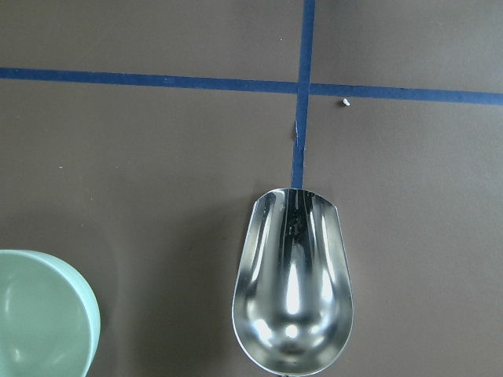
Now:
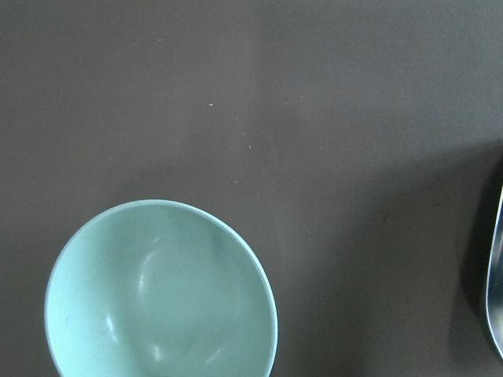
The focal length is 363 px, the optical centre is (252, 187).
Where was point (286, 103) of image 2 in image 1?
[117, 166]
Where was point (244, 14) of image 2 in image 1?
[83, 99]
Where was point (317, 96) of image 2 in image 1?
[140, 162]
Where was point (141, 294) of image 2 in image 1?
[9, 314]
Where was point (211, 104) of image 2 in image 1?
[60, 167]
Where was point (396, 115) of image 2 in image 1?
[195, 176]
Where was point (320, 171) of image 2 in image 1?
[143, 216]
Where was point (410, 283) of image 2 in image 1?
[208, 294]
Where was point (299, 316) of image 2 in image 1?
[132, 322]
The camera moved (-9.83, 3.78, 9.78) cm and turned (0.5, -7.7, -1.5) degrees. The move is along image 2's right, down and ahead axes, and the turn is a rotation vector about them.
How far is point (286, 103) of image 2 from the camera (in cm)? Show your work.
Same point in image 1: (117, 166)
Lens distortion: small
Corrected for the turn = (117, 166) rotated by (-0.5, 7.7, 1.5) degrees = (171, 167)
Shift in x = 171 - 286 = -115 px
Pixels from centre = 171 - 252 = -81 px
Depth = (focal length * move right - pixels from centre * move ahead) / shift = (363 * (-9.83) - (-81) * 9.78) / (-115) = (-3568.29 - (-792.18)) / (-115) = -2776.11 / (-115) = 24.1 cm
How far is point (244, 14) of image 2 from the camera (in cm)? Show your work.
Same point in image 1: (83, 99)
Lens distortion: small
Corrected for the turn = (83, 99) rotated by (-0.5, 7.7, 1.5) degrees = (142, 103)
Shift in x = 142 - 244 = -102 px
Pixels from centre = 142 - 252 = -110 px
Depth = (focal length * move right - pixels from centre * move ahead) / shift = (363 * (-9.83) - (-110) * 9.78) / (-102) = (-3568.29 - (-1075.8)) / (-102) = -2492.49 / (-102) = 24.4 cm
